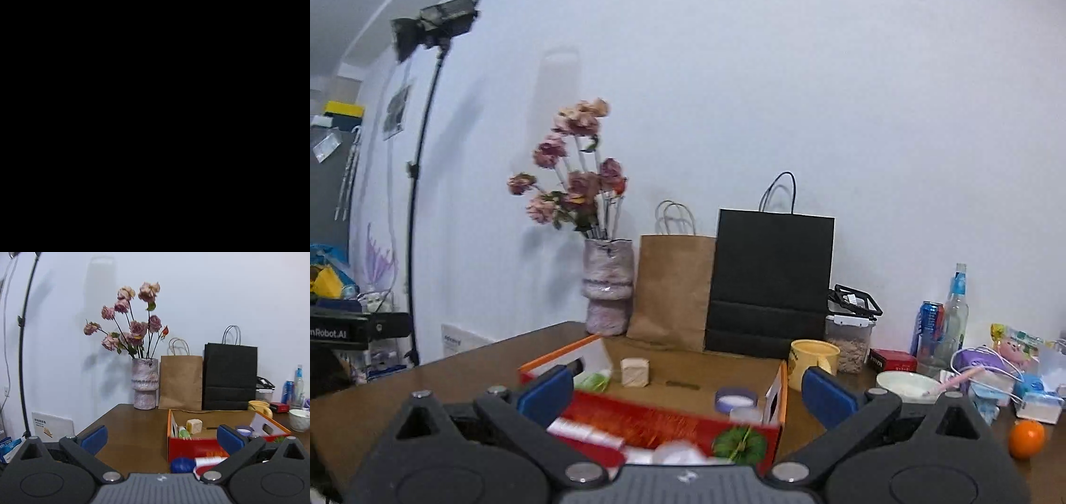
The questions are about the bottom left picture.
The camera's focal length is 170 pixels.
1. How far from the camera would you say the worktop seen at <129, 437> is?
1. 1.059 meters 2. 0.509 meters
2
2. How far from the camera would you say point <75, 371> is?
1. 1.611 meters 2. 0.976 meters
2
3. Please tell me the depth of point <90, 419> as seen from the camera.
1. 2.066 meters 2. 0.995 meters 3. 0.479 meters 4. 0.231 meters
2
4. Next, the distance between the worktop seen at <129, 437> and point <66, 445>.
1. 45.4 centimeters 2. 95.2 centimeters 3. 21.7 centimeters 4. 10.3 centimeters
1
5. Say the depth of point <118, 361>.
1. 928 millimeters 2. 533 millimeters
1
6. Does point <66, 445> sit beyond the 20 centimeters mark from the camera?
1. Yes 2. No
2
